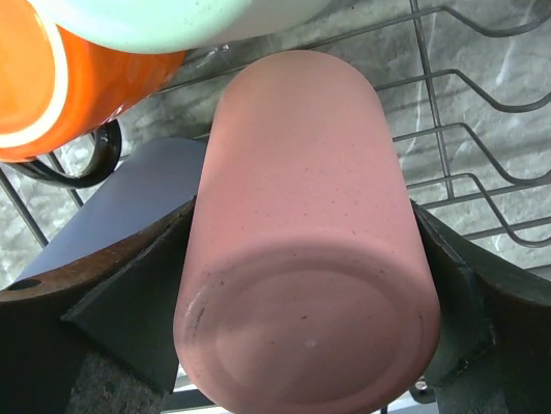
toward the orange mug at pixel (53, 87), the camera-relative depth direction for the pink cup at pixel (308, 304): farther
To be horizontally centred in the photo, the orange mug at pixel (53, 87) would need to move right.
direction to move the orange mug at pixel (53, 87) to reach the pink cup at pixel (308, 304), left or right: right
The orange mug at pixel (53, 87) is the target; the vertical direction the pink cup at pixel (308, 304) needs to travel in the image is up.
